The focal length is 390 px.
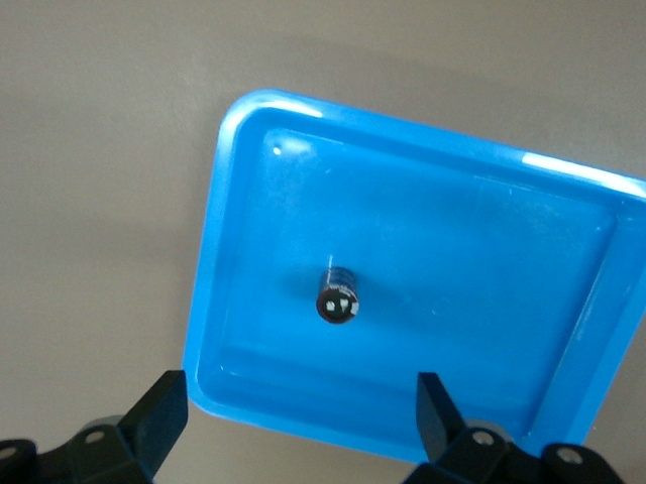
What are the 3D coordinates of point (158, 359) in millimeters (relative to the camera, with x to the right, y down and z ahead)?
(-150, 101, 348)

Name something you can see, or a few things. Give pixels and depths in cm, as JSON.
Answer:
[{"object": "capacitor", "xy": [339, 298], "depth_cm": 27.6}, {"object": "tray", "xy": [233, 131], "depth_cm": 26.9}]

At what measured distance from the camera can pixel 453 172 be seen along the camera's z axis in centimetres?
29.8

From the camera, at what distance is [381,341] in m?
0.334

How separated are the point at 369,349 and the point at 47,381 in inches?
11.71

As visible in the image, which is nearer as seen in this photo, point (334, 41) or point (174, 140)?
point (334, 41)

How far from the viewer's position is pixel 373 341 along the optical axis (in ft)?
1.097

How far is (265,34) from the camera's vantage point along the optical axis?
281 mm

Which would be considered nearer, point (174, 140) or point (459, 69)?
point (459, 69)

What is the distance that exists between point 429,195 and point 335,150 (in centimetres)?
8.0

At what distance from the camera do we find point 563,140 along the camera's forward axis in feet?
0.954

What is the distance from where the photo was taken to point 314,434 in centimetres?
32.6

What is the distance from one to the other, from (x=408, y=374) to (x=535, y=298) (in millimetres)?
123

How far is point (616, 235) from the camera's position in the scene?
30.2 centimetres

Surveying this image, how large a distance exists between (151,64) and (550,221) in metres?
0.327

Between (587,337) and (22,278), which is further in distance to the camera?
(22,278)

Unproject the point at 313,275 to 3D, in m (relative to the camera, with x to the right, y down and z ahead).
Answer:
(-0.011, 0.024, 0.323)

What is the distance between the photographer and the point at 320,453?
0.365m
